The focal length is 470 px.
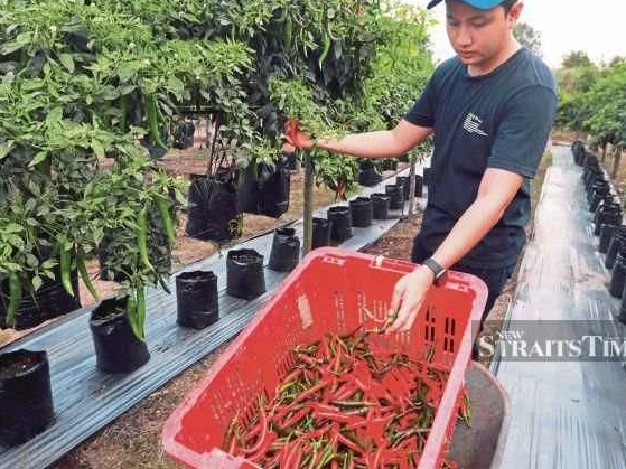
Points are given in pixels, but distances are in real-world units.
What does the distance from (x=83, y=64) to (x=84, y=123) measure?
0.33 meters

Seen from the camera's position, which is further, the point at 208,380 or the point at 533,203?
the point at 533,203

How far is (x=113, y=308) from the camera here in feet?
12.2

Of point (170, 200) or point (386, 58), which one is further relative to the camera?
point (386, 58)

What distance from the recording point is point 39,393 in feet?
9.56

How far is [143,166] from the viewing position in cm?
162

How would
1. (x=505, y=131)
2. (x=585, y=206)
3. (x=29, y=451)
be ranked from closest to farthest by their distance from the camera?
(x=505, y=131), (x=29, y=451), (x=585, y=206)

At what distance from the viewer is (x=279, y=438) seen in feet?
5.30

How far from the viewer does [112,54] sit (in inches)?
62.4

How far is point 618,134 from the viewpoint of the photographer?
371 inches

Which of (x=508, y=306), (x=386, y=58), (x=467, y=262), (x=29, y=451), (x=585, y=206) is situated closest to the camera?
(x=467, y=262)

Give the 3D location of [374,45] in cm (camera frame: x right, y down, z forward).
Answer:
(40, -124, 312)

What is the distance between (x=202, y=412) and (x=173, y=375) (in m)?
2.43

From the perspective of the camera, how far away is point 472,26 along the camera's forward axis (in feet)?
5.85

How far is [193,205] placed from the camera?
158 inches

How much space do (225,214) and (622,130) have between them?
905 centimetres

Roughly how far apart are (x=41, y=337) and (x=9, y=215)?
3.06m

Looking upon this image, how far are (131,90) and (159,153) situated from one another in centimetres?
29

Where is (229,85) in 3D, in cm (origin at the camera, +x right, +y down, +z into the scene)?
(-43, -76, 240)

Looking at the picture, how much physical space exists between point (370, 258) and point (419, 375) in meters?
0.51

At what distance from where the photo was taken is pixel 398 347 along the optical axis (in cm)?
203

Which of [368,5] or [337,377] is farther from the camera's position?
[368,5]

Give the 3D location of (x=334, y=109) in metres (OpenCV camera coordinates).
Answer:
(0.13, -0.80, 3.03)
